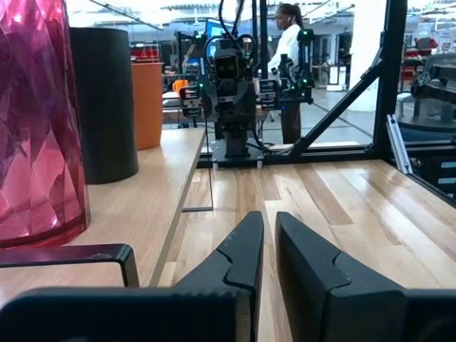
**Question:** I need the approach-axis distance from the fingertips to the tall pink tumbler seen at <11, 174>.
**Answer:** About 50 mm

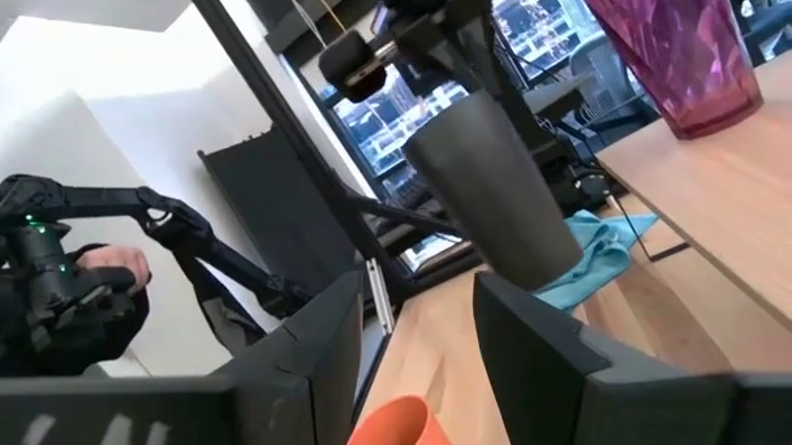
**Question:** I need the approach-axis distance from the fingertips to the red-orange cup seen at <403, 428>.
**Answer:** About 173 mm

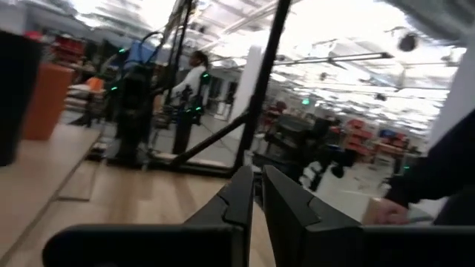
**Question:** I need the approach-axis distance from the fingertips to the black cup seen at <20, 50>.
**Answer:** About 133 mm

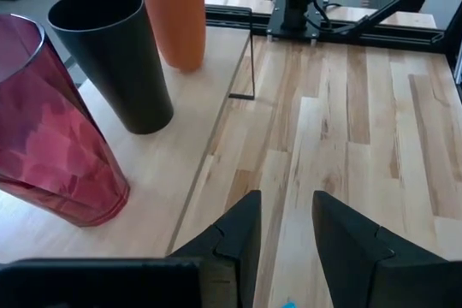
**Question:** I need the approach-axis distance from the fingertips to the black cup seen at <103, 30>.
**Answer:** About 133 mm

